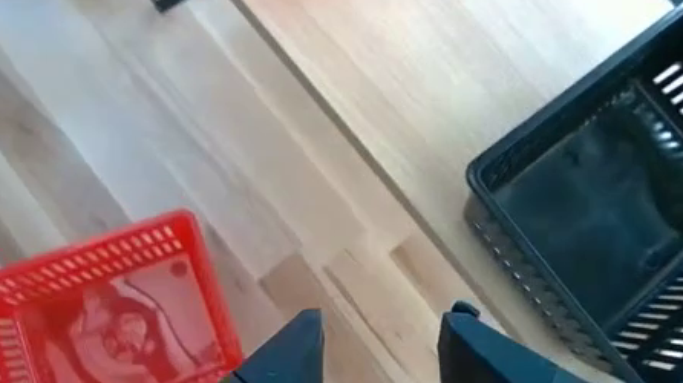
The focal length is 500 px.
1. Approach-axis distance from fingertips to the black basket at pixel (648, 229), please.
Approximately 13.9cm
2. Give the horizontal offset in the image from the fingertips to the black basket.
Right 14.6cm
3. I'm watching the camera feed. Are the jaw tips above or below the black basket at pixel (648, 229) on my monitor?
Below
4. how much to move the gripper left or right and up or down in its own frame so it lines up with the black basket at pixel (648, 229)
Right 14.6cm / down 2.4cm
